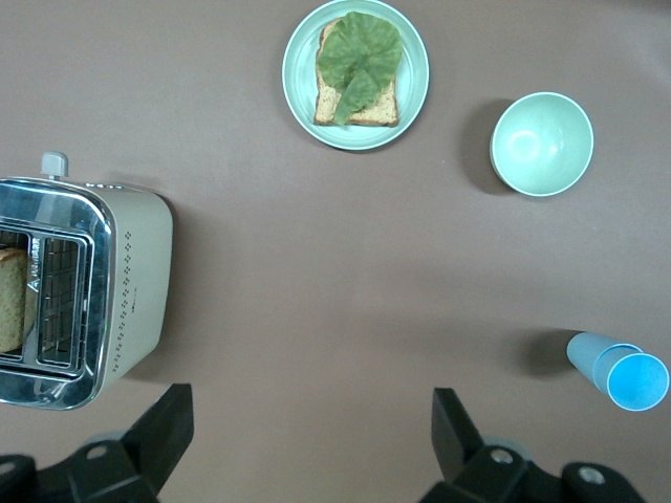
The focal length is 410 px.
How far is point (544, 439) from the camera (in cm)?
64.7
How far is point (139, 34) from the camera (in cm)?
55.9
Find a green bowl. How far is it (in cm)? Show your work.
Location: (541, 147)
Endpoints: (542, 92), (542, 196)
Span in the image = 196 - 92 = 104 px
True span: about 13.6 cm
Distance = focal length * true span / span in the image = 410 * 13.6 / 104 = 53.6 cm
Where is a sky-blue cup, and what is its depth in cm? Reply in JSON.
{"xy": [632, 376], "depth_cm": 53.9}
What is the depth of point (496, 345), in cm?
62.4
